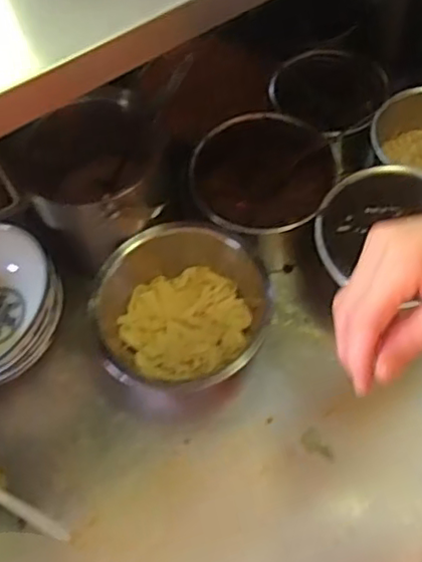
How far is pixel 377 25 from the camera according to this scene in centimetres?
80.3

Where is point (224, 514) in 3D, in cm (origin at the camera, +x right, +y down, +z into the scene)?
(1.4, 21.1, 60.3)

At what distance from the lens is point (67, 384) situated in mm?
682

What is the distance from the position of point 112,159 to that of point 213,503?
36.5 cm

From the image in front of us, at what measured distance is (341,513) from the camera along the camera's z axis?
594mm

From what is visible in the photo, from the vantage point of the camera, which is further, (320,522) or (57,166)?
(57,166)

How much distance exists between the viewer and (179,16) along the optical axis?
14.97 inches

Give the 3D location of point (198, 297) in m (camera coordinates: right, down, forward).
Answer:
(-0.012, 0.016, 0.664)

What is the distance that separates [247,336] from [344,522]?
0.191 meters

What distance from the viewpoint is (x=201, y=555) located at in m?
0.586

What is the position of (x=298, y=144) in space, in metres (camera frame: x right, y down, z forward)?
(0.097, -0.151, 0.676)

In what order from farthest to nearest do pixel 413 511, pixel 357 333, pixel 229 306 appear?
pixel 229 306, pixel 413 511, pixel 357 333

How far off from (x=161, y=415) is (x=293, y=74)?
0.425 meters

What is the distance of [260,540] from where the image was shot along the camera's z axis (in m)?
0.591

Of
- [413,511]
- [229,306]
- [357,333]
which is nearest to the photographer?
[357,333]

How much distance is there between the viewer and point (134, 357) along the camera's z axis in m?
0.650

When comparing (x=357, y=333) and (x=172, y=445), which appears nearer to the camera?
(x=357, y=333)

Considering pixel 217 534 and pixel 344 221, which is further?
pixel 344 221

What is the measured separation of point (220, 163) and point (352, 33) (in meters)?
0.246

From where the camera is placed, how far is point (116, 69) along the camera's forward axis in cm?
38.3

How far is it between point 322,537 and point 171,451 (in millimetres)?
158

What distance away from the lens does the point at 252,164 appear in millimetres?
673

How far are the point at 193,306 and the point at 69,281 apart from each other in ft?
0.471
